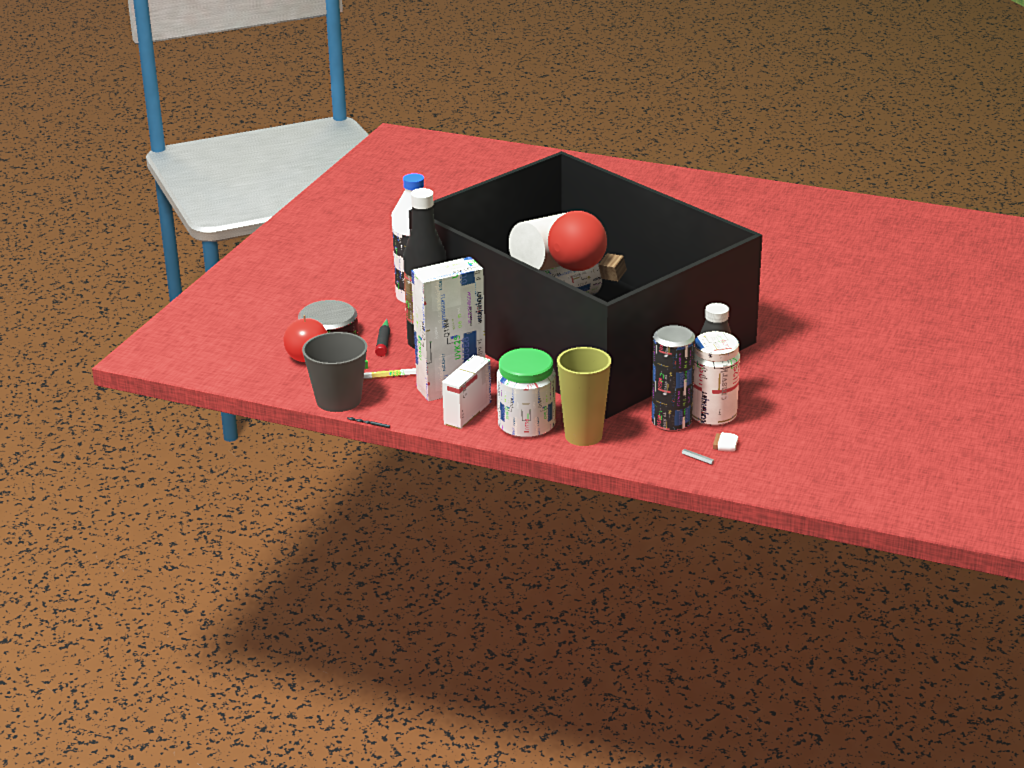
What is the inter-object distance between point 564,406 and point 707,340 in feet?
0.68

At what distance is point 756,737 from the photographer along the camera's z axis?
113.38 inches

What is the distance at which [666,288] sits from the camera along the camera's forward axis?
8.085ft

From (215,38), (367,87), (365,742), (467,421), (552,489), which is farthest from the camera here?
(215,38)

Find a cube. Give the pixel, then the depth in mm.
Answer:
(612, 267), 2715 mm

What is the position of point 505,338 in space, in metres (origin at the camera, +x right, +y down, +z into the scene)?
(-0.009, -0.063, 2.585)

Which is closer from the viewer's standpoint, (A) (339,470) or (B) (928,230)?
(B) (928,230)

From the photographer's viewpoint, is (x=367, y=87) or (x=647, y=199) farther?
(x=367, y=87)

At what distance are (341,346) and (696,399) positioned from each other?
0.48 metres

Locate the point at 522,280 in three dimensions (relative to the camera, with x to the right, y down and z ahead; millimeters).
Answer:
(14, -139, 2509)

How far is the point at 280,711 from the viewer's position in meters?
2.95

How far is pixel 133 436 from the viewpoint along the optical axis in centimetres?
366.3

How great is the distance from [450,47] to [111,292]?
168.6 centimetres

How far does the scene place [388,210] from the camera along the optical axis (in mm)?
3050

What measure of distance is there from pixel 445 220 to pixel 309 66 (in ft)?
9.22

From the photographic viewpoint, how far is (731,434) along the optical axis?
2.42m

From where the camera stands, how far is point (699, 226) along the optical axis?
8.675ft

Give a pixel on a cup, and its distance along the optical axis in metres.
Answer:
[336,369], 2.460 metres

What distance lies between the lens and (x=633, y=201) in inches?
107.50
